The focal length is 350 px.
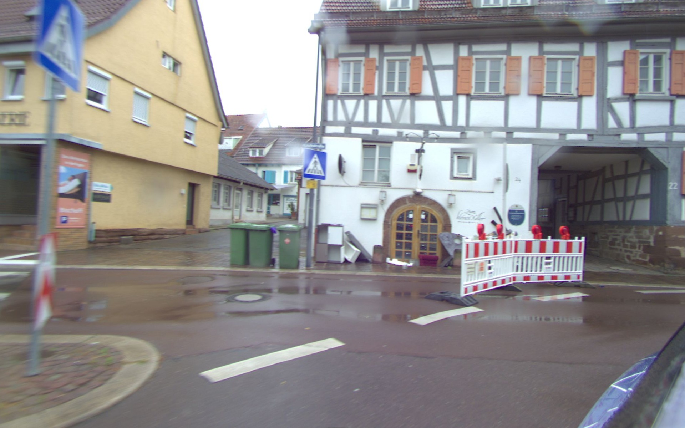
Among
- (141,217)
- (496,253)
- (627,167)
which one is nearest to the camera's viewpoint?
(496,253)

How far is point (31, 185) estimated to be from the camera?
12.1 metres

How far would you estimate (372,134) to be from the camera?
11.3 meters

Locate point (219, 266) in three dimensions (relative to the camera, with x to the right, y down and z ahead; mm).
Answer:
(-2934, 1342, 8766)

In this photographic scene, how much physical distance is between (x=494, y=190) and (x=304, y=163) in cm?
585

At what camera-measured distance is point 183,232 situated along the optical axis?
1672cm

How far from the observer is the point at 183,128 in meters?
16.0

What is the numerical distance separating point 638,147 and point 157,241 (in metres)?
17.1

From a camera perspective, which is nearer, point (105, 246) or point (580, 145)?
point (580, 145)

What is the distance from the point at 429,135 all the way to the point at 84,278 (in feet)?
31.3

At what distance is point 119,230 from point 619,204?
58.9 ft

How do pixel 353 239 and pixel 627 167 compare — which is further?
pixel 627 167

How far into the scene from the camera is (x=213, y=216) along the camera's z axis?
21.9m

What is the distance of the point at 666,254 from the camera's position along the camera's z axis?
1026cm

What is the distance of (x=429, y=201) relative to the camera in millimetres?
10955

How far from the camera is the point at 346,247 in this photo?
1076 centimetres

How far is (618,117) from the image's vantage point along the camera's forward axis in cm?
1031

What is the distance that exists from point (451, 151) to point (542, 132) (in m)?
2.69

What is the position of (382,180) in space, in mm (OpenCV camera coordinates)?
(1426, -896, 11289)

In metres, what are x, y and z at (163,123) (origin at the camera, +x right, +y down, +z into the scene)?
(-7.30, -3.49, 14.84)

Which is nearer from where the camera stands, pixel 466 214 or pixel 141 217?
pixel 466 214

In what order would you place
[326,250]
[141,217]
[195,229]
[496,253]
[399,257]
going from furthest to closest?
[195,229]
[141,217]
[399,257]
[326,250]
[496,253]

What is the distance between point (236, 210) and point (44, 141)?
14366 millimetres
